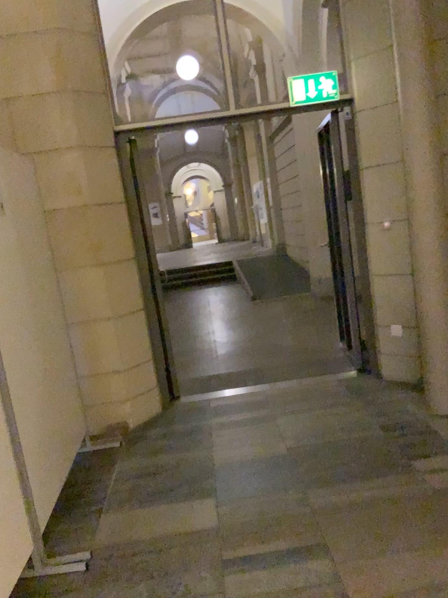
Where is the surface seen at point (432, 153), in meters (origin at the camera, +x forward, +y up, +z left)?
(3.19, 0.89, -1.27)

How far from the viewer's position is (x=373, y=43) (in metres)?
3.63

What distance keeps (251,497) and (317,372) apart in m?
1.98

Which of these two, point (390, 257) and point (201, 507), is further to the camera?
point (390, 257)

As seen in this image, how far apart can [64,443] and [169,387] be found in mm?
1479

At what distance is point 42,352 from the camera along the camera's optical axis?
2785 millimetres

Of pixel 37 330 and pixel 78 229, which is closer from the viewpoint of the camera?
pixel 37 330

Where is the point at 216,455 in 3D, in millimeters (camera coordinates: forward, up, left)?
(3198, -955, 46)

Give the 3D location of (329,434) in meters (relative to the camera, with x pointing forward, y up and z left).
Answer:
(3.27, -0.84, -0.66)

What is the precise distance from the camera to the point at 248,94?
13.2 feet

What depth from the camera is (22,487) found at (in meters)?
2.21

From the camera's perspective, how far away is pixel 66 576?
2.25 m

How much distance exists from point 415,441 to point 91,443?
2.13m

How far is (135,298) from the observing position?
12.8 ft

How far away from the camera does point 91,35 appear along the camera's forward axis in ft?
11.8

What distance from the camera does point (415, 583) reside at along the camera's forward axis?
1933 millimetres

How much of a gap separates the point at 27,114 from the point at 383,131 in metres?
2.47

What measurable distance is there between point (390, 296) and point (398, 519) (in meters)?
1.97

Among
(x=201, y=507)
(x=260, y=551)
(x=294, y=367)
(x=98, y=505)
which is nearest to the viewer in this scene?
(x=260, y=551)

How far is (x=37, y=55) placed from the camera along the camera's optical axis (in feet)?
11.5

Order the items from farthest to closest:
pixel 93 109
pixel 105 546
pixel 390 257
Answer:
pixel 390 257 → pixel 93 109 → pixel 105 546

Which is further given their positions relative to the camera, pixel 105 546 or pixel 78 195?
pixel 78 195

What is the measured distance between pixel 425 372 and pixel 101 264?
7.66ft
